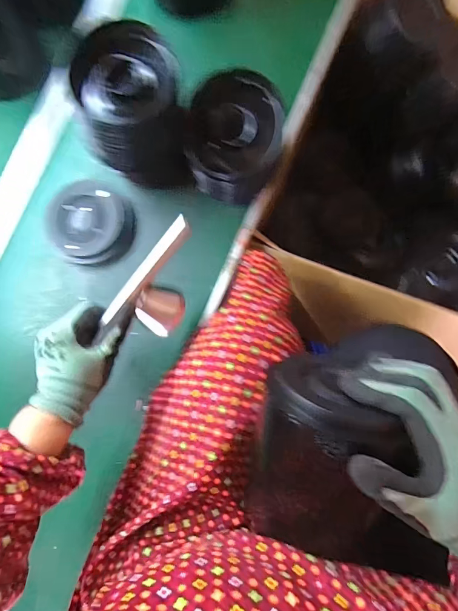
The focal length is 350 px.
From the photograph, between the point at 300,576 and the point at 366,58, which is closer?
the point at 300,576

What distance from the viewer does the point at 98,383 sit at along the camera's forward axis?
1.227 feet

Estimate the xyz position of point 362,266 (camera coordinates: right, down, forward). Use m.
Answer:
(0.301, -0.088, 0.793)

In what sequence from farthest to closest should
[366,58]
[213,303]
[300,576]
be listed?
1. [366,58]
2. [213,303]
3. [300,576]

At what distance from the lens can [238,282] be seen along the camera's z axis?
0.430m

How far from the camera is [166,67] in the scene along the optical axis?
393mm

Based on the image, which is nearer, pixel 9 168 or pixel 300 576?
pixel 300 576

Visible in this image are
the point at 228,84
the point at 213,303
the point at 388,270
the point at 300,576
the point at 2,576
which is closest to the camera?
the point at 300,576

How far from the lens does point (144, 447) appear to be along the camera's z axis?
16.92 inches

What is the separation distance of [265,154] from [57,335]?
0.326 meters

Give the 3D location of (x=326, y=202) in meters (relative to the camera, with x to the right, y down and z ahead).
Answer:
(0.204, -0.216, 0.735)

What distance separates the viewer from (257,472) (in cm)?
31.2

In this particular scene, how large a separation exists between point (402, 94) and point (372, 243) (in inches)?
10.99

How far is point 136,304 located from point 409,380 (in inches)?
10.69

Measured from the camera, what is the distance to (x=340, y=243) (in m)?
0.774

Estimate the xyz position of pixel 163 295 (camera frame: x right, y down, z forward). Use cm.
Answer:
(-7.5, -1.2, 40.6)

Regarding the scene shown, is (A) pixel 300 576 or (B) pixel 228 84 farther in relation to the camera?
(B) pixel 228 84

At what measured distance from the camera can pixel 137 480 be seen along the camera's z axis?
42.0cm

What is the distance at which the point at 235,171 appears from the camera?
0.459 m

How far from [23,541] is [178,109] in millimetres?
471

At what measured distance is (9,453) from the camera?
30.8 centimetres

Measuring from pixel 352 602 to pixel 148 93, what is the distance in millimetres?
492

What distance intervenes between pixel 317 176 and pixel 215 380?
0.523m
